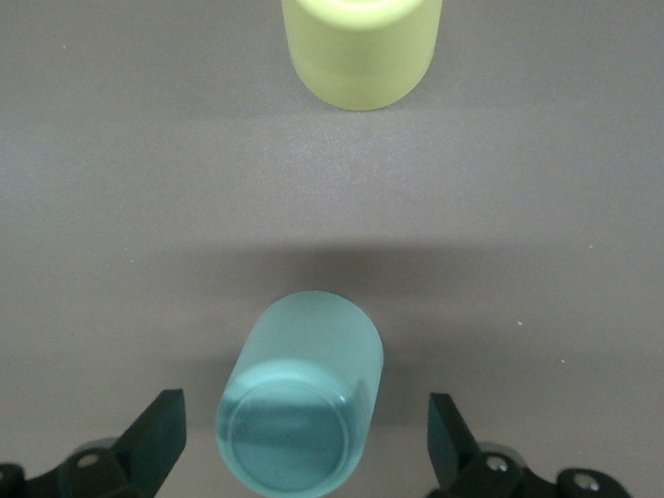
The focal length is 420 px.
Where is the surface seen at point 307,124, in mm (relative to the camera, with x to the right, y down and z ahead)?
(-13, -66, 219)

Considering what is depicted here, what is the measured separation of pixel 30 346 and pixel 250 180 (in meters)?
0.16

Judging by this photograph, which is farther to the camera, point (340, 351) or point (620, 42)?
point (620, 42)

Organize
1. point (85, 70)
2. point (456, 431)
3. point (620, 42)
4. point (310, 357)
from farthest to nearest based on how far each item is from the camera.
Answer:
point (85, 70) > point (620, 42) > point (310, 357) > point (456, 431)

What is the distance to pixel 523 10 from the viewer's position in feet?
0.68

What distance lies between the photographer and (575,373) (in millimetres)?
222

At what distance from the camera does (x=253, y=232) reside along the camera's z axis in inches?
8.93

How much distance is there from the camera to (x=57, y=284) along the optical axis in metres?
0.24

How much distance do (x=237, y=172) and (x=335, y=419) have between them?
13.9 cm

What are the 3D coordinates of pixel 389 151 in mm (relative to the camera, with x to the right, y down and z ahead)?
(30, -51, 218)

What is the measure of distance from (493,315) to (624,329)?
7.1cm

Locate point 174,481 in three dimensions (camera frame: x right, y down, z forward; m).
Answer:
(-0.095, 0.139, 0.246)

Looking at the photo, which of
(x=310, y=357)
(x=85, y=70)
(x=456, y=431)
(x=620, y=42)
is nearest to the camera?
(x=456, y=431)

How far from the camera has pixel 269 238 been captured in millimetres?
227

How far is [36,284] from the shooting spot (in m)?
0.24

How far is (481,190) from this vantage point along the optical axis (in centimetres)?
21.6

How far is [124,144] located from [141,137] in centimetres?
1.0

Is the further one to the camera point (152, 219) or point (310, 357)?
point (152, 219)

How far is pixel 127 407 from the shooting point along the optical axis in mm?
243

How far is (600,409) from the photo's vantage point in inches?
8.79

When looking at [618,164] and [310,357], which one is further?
[618,164]

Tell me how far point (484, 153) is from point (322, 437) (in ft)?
0.52

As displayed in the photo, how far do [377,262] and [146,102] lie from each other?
5.97 inches
